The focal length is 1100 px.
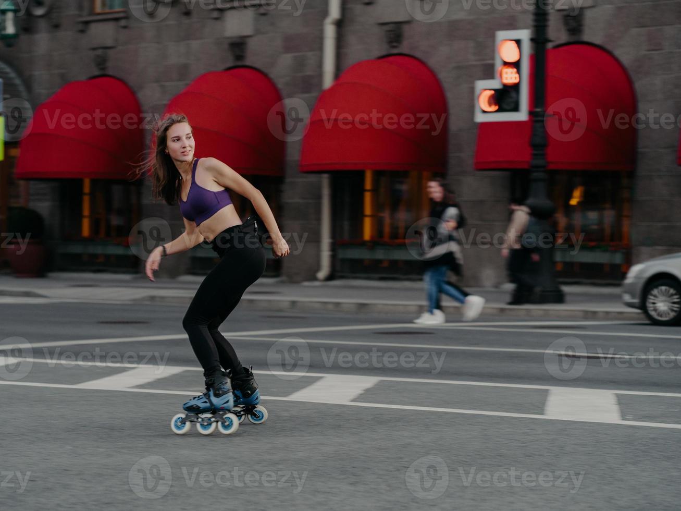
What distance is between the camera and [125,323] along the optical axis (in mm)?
14211

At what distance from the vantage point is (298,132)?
22.6 meters

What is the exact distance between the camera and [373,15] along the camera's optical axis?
21934 mm

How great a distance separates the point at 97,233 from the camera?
2581 centimetres

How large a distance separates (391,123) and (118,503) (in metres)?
15.9

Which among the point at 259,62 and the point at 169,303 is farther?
the point at 259,62

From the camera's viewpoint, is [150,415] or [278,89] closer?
[150,415]

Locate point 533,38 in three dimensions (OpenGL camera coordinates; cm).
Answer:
(297, 334, -1692)

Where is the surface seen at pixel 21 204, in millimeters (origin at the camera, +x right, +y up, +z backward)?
(-7770, 1249, -26593)

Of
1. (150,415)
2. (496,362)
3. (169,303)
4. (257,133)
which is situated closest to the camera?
(150,415)

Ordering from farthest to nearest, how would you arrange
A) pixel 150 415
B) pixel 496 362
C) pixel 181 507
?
pixel 496 362 > pixel 150 415 > pixel 181 507

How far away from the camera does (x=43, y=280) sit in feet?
78.4

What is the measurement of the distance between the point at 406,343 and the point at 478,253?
30.7 feet

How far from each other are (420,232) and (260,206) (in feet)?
49.8

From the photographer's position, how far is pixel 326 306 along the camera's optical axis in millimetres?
17405

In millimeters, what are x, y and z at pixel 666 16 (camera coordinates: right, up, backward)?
(5618, 4106, -18990)

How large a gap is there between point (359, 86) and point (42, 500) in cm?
1613

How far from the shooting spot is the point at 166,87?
24306 mm

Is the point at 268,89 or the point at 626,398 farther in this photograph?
the point at 268,89

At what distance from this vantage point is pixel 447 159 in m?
21.0

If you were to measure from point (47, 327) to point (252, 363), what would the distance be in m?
4.51

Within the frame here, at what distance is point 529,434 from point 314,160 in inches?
564

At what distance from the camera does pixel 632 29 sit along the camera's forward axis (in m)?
19.3
